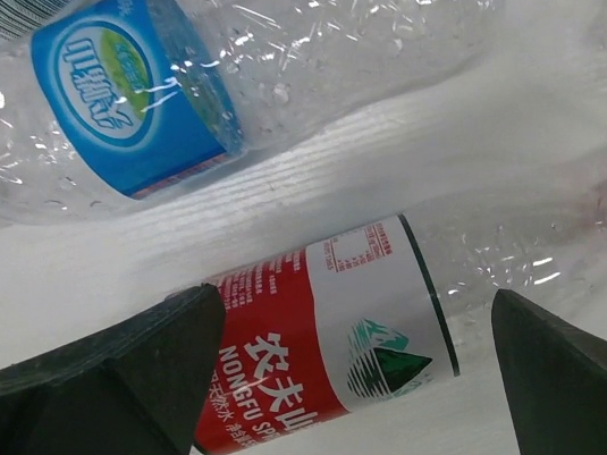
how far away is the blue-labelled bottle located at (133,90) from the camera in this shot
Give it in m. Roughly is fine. 0.15 m from the camera.
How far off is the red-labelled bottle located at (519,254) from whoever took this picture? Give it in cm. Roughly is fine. 20 cm.
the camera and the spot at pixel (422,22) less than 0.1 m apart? no
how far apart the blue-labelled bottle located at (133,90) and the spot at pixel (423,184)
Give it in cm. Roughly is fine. Somewhere around 12 cm.
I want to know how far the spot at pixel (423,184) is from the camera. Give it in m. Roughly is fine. 0.21 m from the camera.
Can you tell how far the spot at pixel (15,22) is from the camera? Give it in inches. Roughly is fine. 7 in from the camera.
